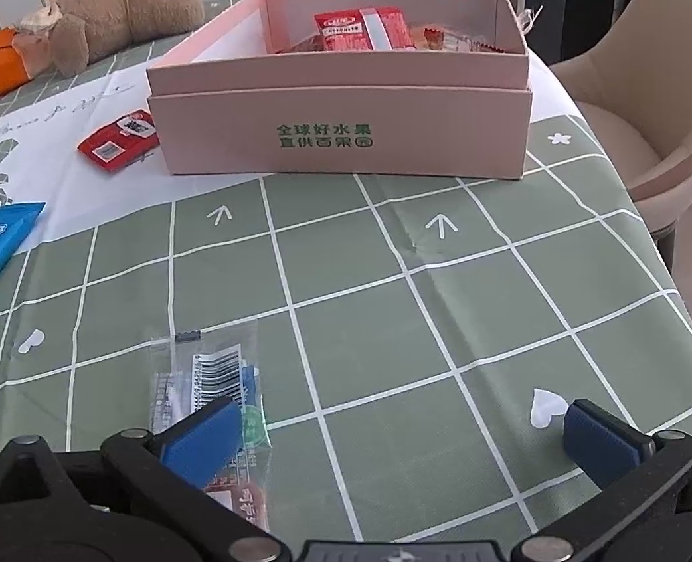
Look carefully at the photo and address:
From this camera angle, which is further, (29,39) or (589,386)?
(29,39)

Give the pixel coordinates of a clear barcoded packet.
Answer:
(207, 371)

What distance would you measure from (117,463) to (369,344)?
115 mm

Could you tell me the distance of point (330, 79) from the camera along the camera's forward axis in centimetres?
22.2

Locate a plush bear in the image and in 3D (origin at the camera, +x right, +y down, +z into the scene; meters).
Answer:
[127,12], at (-0.266, -0.315, 0.485)

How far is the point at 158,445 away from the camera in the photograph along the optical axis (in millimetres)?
92

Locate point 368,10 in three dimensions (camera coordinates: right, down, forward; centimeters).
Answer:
(1.2, -19.4, 32.0)

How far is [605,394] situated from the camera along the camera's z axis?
152 millimetres

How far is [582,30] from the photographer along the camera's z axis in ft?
6.039

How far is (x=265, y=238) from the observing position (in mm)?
229

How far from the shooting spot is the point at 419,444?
151 millimetres

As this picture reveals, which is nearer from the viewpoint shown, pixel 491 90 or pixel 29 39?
pixel 491 90

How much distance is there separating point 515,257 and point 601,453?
0.117m

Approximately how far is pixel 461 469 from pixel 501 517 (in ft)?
0.066

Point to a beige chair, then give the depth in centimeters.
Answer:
[679, 58], 70.8 centimeters

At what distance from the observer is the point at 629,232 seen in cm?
20.5

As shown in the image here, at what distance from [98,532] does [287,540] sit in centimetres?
8.8

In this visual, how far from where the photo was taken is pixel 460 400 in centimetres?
16.0

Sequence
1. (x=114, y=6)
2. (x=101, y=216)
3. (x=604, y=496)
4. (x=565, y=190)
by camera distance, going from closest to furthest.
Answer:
1. (x=604, y=496)
2. (x=565, y=190)
3. (x=101, y=216)
4. (x=114, y=6)

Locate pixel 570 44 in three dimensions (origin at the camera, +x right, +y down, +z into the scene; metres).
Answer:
(0.979, -1.076, 1.882)
